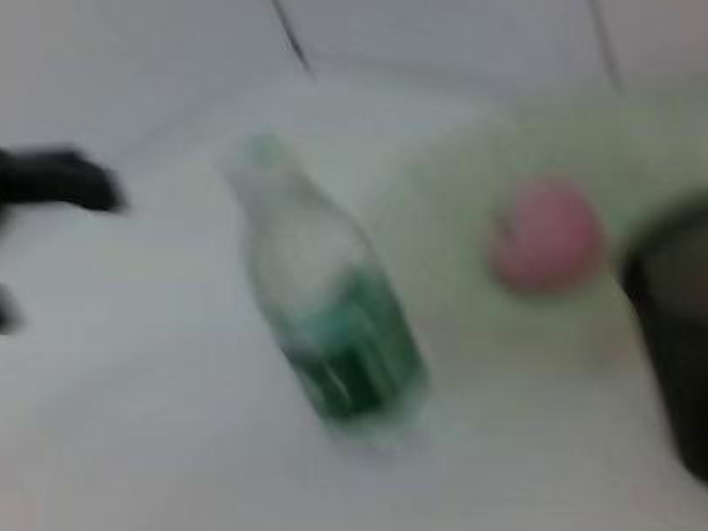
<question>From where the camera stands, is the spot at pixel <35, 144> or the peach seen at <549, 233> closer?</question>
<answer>Should be the peach seen at <549, 233>.</answer>
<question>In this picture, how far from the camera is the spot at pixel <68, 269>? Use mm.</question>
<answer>Roughly 723 mm.</answer>
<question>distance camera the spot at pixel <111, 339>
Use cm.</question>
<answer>Maybe 64.1 cm.</answer>
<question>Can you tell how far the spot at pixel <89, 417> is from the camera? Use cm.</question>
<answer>59.0 cm from the camera.</answer>
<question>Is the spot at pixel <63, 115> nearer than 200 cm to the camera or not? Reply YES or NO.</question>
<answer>YES.</answer>
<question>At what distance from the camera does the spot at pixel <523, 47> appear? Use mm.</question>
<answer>The spot at pixel <523, 47> sits about 746 mm away.</answer>
